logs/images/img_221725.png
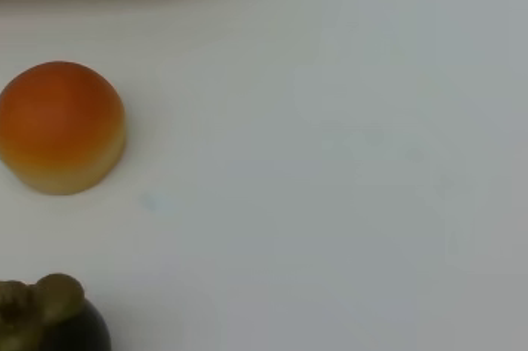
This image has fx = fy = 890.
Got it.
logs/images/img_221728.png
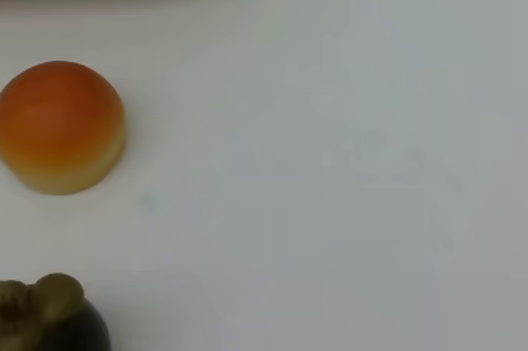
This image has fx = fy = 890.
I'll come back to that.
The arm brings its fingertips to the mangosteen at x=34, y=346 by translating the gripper 7.7 centimeters left, 16.3 centimeters down and 17.5 centimeters forward.
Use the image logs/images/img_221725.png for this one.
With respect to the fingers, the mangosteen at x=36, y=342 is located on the left.
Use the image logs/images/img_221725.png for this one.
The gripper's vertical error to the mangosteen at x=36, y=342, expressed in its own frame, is 16.1 centimeters down.
